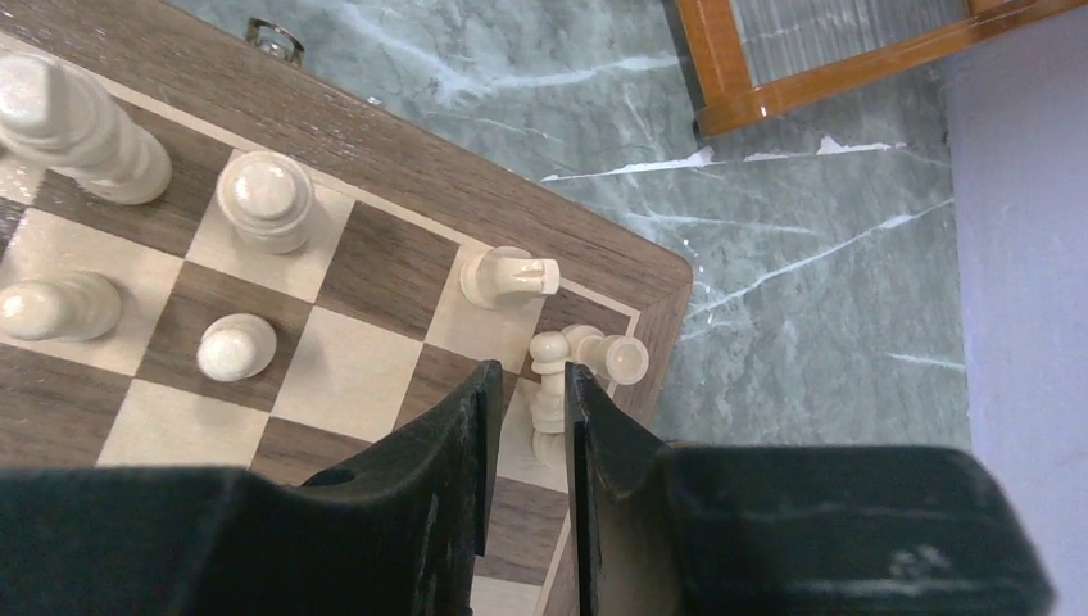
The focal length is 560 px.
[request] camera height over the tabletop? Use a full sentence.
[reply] The camera is 18.3 cm above the tabletop.
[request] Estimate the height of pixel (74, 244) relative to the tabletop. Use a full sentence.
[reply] Measured up from the tabletop, pixel (74, 244) is at 2.6 cm.
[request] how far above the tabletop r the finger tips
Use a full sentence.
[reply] The fingertips are 4.6 cm off the tabletop.
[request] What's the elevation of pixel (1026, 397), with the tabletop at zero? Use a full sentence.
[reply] Pixel (1026, 397) is 2.3 cm above the tabletop.
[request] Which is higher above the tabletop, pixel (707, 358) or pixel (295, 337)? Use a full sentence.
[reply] Of pixel (707, 358) and pixel (295, 337), pixel (295, 337) is higher.
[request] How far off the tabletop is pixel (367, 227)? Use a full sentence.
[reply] Relative to the tabletop, the height of pixel (367, 227) is 2.5 cm.
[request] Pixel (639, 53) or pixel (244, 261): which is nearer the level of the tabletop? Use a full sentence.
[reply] The one that's lower is pixel (639, 53).
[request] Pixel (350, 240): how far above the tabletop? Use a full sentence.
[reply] Measured up from the tabletop, pixel (350, 240) is at 2.5 cm.
